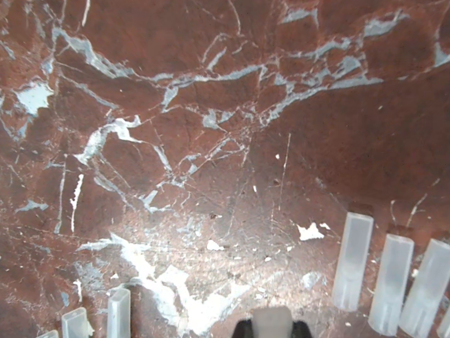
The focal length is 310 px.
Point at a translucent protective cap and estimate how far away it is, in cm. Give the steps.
Location: (439, 261)
Opposite edges: (410, 334), (446, 243)
Span in pixels = √((446 - 410)² + (334 - 243)²) = 98 px
Actual span ≈ 4.1 cm
Depth = focal length × actual span / span in pixels = 310 × 4.1 / 98 = 13.0 cm
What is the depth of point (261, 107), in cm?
14.5
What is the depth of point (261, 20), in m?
0.139
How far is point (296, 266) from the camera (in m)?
0.153
